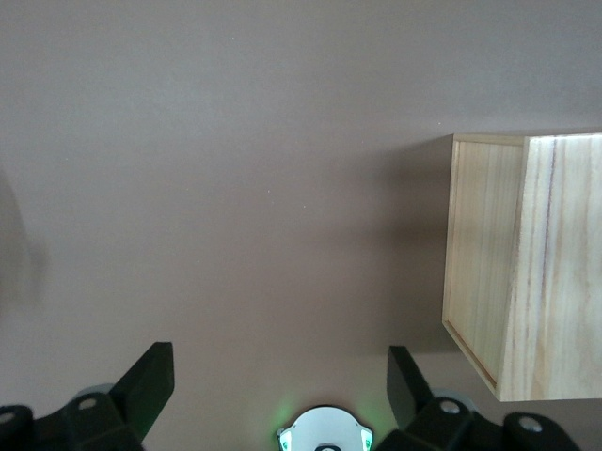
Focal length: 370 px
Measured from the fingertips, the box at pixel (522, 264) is 37.9 cm away.
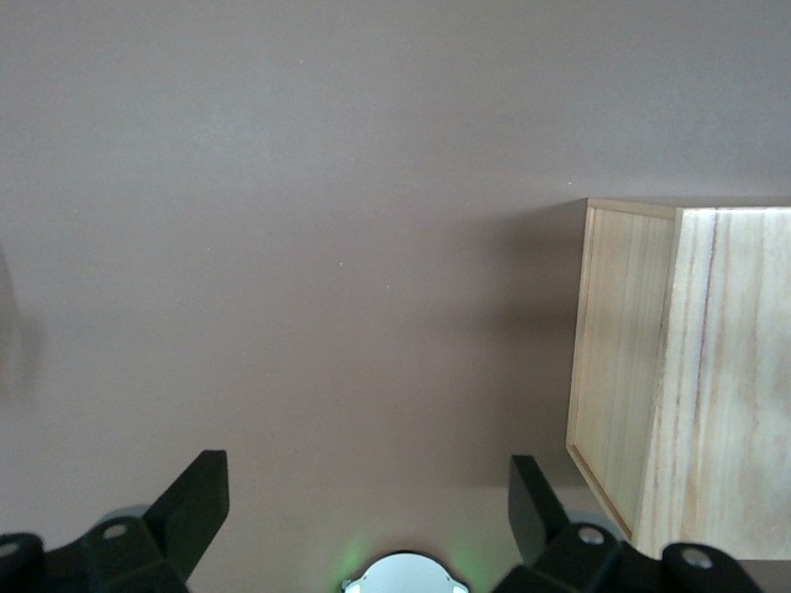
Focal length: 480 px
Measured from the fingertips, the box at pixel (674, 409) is 37.3 cm away.
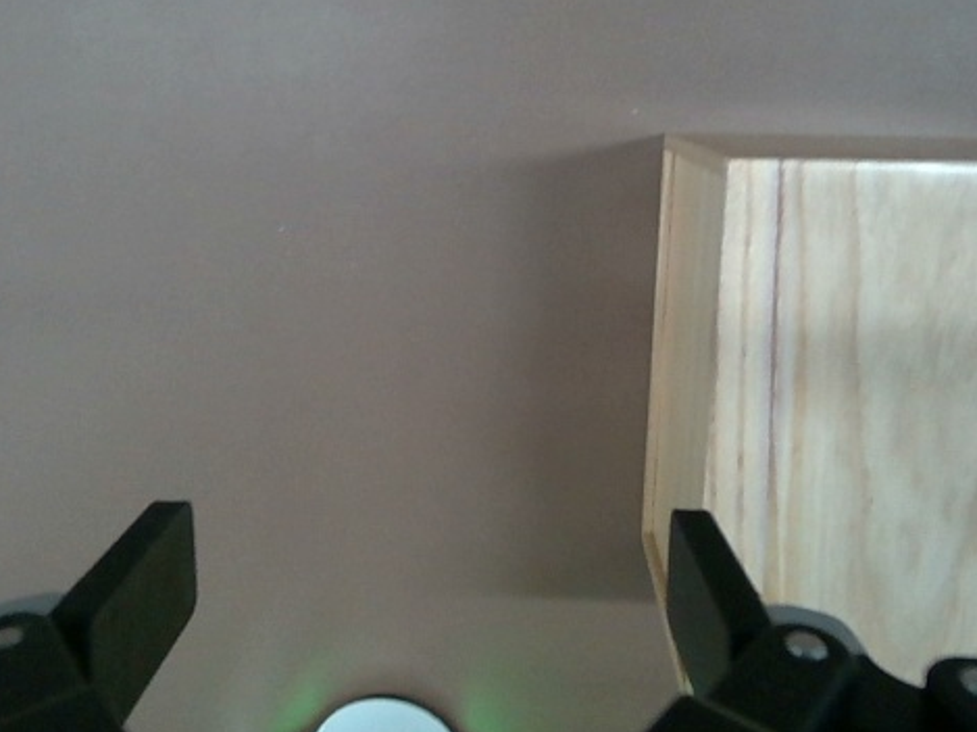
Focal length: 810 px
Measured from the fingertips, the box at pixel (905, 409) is 37.8 cm away.
